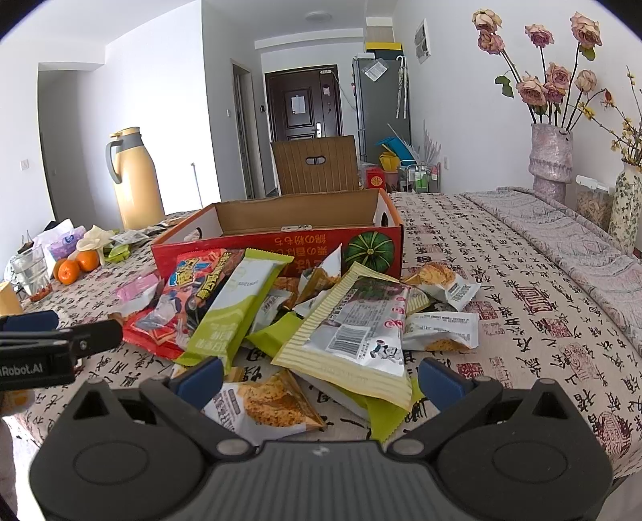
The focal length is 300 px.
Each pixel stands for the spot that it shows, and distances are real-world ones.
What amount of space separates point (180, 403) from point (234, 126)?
3.67 m

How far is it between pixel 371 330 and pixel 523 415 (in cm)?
15.2

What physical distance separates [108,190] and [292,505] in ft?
12.71

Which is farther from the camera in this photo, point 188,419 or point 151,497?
point 188,419

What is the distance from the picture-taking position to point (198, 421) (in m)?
0.06

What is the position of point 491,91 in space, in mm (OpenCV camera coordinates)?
(751, -878, 943)

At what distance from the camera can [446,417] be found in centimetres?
6.3

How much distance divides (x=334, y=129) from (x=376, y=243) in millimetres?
4690

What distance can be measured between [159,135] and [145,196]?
8.109 feet

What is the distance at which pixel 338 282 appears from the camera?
0.936 ft

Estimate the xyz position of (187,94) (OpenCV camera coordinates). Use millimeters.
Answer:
(-1316, -1906, 2240)

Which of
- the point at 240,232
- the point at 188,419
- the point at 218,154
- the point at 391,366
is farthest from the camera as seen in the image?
the point at 218,154

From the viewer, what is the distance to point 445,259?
395mm

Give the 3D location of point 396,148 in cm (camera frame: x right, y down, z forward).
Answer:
(68.9, -131.4, 249.9)

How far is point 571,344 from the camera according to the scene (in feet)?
0.69

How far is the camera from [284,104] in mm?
4128

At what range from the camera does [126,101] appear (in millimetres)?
2213

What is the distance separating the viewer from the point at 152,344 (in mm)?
245

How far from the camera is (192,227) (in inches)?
18.10

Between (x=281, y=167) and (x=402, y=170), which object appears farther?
(x=402, y=170)

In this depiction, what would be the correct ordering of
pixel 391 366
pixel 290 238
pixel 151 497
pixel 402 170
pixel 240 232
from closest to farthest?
pixel 151 497 → pixel 391 366 → pixel 290 238 → pixel 240 232 → pixel 402 170

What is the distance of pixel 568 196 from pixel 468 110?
1001 mm

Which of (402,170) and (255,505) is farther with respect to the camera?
(402,170)
